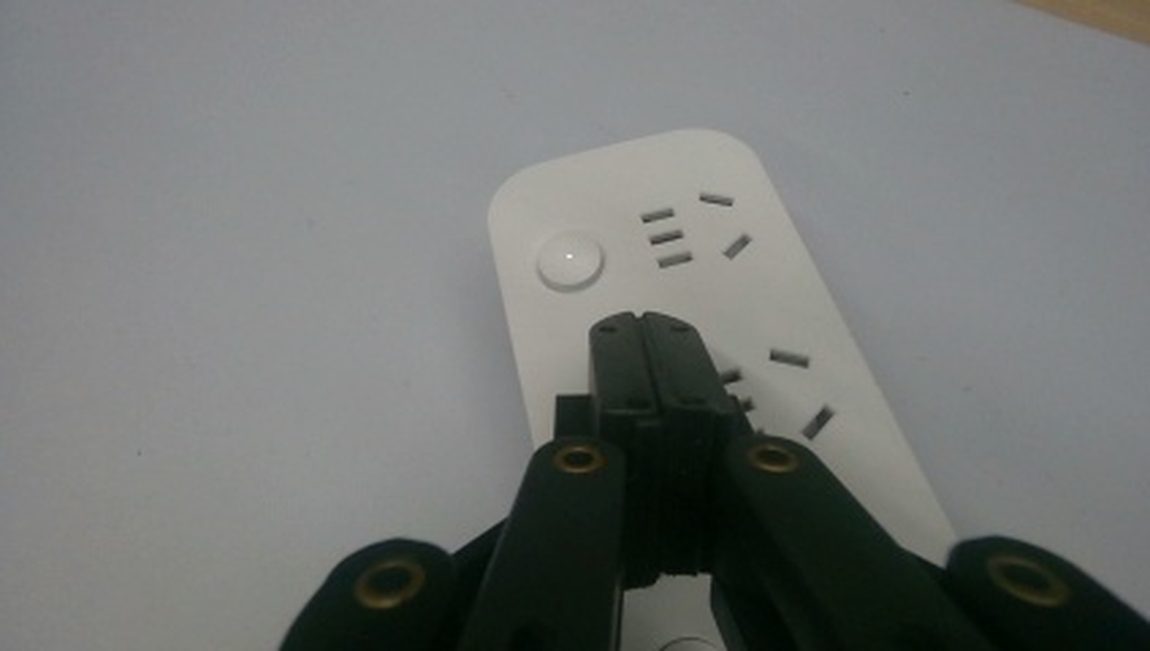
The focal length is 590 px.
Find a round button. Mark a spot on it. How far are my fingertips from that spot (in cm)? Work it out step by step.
Where the fingertips would meet: at (620, 359), depth ~ 11.2 cm
Round button: at (568, 261), depth ~ 12.9 cm
Ahead = object depth - fingertip depth = 12.9 - 11.2 = 1.7 cm
Right of the fingertips ~ -1.0 cm
Down from the fingertips ~ -2.0 cm
Total distance = sqrt(ahead**2 + right**2 + down**2) = sqrt(1.7**2 + (-1.0)**2 + (-2.0)**2) = 2.8 cm
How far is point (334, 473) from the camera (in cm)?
14.5
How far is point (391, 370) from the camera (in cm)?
15.8
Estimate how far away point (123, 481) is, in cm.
14.8
